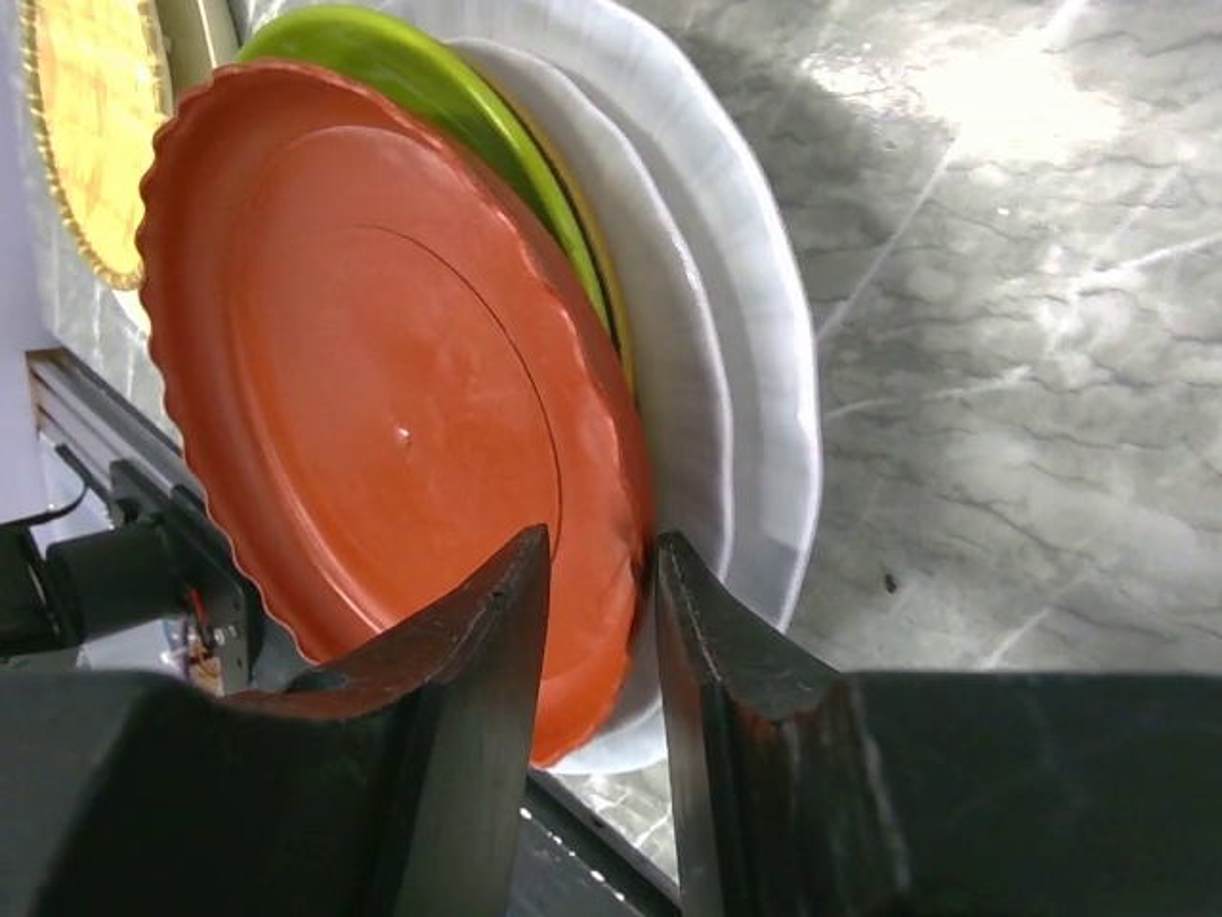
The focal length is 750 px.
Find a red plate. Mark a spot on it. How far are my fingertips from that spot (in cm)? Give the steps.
Where the fingertips would meet: pixel (598, 548), depth ≈ 14.9 cm
Red plate: pixel (396, 390), depth ≈ 18.9 cm
Forward = object depth - fingertip depth = 18.9 - 14.9 = 4.0 cm
Right of the fingertips ≈ -5.3 cm
Down from the fingertips ≈ -3.5 cm
Total distance = √(forward² + right² + down²) = √(4.0² + (-5.3)² + (-3.5)²) = 7.5 cm
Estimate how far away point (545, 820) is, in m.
0.287
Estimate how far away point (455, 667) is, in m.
0.080
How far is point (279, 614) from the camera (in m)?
0.235
